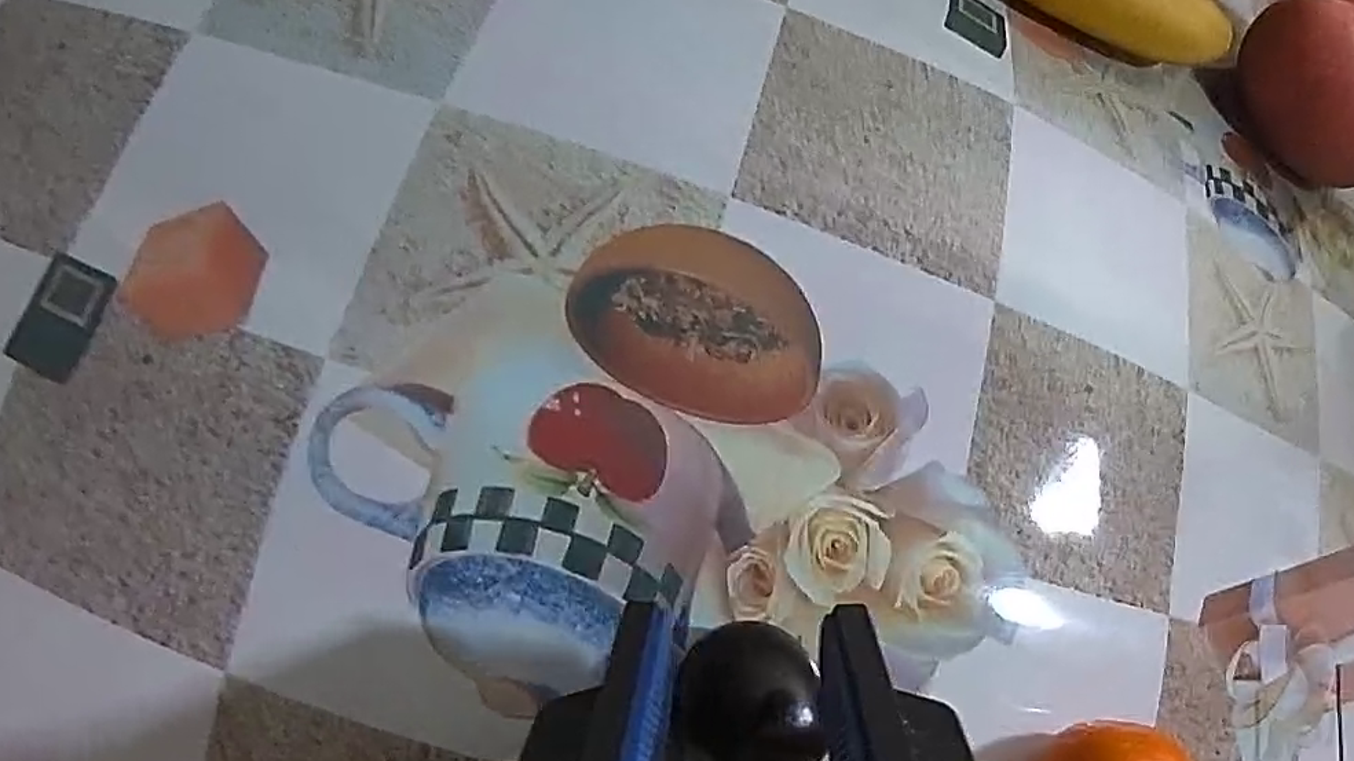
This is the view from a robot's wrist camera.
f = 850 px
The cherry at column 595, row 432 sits 0.159 m from the camera.
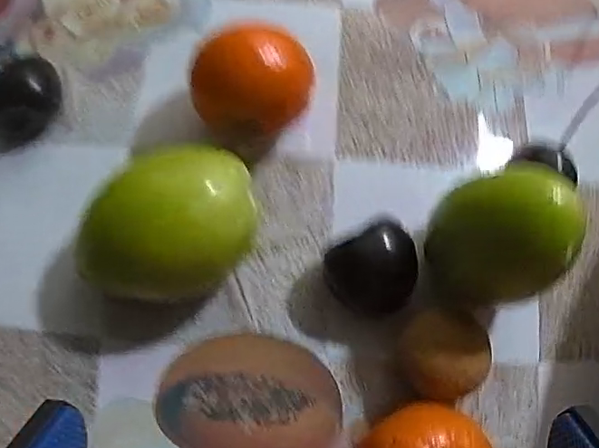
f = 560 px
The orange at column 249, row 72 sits 0.145 m from the camera.
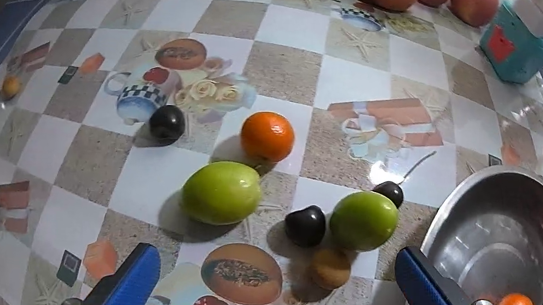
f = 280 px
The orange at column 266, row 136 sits 0.179 m from the camera.
